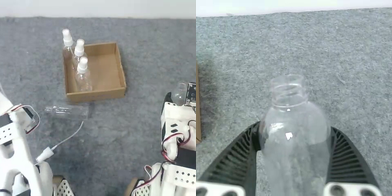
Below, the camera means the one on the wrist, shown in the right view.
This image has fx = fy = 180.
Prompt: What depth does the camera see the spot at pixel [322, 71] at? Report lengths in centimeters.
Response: 32.3 cm

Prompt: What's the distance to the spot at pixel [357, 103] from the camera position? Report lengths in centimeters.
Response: 28.3 cm

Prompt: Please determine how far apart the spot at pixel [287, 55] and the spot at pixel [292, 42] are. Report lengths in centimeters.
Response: 4.1 cm

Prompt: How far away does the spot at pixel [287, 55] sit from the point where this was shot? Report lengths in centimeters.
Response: 34.5 cm

